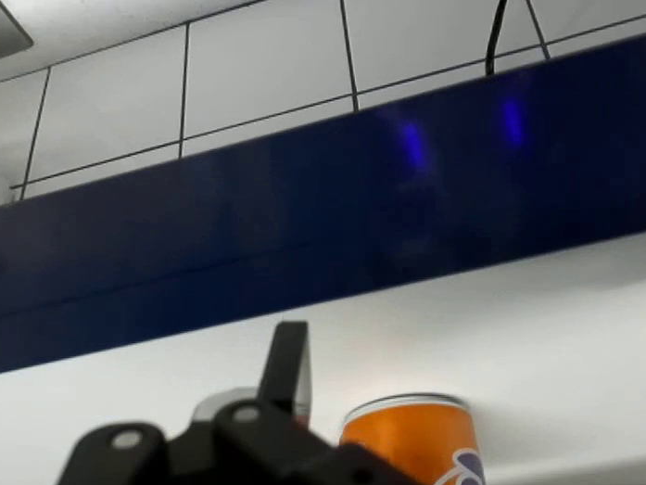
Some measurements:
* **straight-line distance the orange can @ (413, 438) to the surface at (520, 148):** 0.115 m
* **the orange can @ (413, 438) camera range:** 0.250 m
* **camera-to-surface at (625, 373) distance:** 0.253 m
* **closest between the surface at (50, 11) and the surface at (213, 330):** the surface at (213, 330)
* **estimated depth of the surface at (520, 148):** 0.203 m
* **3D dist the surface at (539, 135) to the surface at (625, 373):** 0.109 m
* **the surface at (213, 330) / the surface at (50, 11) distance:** 0.789 m
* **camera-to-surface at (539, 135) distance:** 0.203 m
